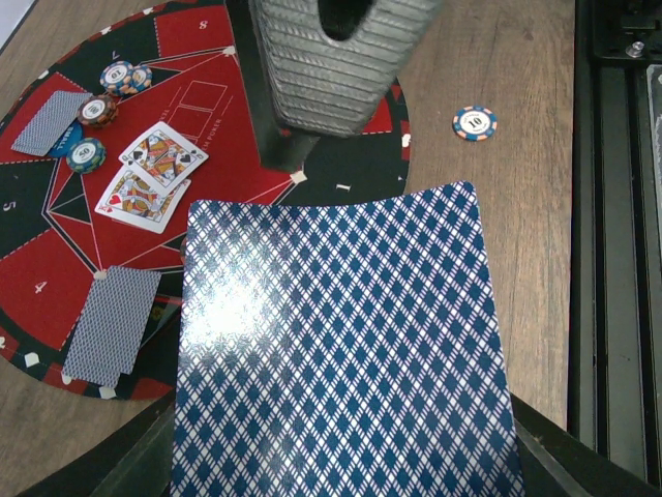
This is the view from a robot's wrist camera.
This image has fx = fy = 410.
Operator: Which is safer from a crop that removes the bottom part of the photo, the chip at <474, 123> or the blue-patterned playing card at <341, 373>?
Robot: The chip
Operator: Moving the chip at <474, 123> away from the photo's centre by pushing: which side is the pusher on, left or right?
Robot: Left
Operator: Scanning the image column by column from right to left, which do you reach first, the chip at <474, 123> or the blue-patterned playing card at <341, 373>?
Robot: The chip
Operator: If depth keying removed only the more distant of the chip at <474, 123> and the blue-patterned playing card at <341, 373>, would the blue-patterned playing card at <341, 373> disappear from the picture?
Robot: No
